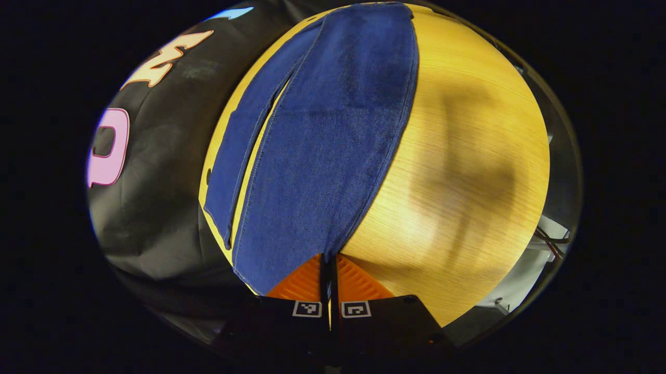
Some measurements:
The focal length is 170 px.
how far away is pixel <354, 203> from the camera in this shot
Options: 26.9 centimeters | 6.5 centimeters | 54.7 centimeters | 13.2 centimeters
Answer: 13.2 centimeters
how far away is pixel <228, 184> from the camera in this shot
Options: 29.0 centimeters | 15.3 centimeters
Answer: 29.0 centimeters
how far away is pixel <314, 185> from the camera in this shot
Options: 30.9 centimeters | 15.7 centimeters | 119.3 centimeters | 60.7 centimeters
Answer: 15.7 centimeters
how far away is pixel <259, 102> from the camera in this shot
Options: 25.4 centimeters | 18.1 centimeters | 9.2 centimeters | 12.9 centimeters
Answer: 25.4 centimeters
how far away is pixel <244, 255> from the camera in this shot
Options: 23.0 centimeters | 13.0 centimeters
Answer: 23.0 centimeters
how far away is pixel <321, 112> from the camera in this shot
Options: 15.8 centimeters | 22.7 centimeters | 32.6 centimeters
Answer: 15.8 centimeters
